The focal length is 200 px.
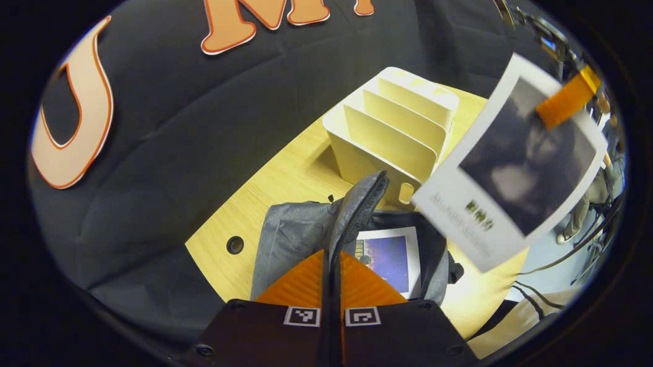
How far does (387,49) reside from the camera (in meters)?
0.71

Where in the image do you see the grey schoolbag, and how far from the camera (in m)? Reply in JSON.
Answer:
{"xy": [290, 235], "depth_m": 0.416}

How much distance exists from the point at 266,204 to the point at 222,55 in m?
0.43

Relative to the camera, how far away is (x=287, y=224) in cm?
43.4

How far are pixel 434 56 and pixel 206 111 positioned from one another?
1.22 metres

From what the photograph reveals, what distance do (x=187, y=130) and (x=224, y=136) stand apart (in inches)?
3.93

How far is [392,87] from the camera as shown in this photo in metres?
0.47

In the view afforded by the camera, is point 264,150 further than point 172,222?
Yes

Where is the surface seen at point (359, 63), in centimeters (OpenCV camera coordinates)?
(13.2, -53.0, 63.7)

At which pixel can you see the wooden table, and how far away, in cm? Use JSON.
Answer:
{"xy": [277, 176], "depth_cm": 57.0}

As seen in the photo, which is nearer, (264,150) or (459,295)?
(459,295)

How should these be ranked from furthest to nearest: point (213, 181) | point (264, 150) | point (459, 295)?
point (264, 150) → point (213, 181) → point (459, 295)

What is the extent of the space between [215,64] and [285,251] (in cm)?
45.1

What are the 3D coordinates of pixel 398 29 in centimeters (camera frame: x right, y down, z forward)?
(36.0, -85.4, 64.3)

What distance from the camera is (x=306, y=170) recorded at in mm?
565

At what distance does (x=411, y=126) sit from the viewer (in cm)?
42.9

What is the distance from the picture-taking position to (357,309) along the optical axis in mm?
68

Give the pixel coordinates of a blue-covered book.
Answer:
(389, 256)

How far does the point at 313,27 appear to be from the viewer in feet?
1.22

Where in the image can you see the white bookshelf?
(395, 126)

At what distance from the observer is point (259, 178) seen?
57.6cm
